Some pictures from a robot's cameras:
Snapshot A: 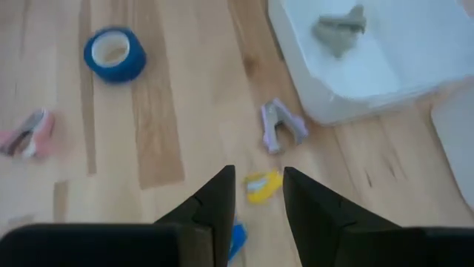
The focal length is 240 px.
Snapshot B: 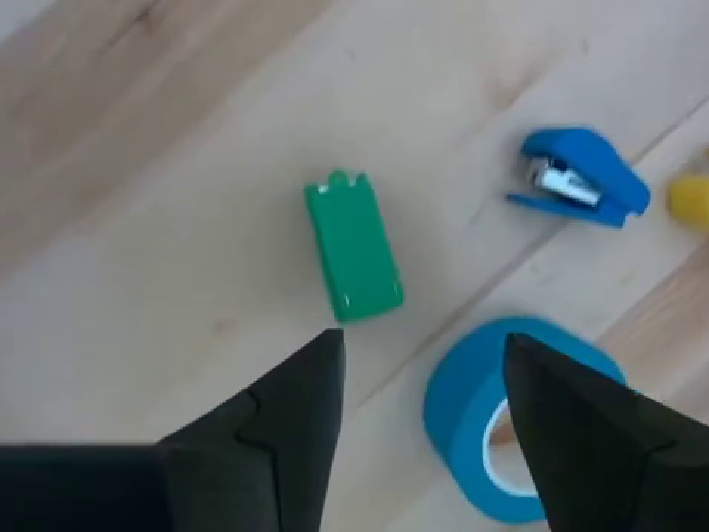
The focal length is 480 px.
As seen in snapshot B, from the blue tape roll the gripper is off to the left.
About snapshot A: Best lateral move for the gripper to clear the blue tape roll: right.
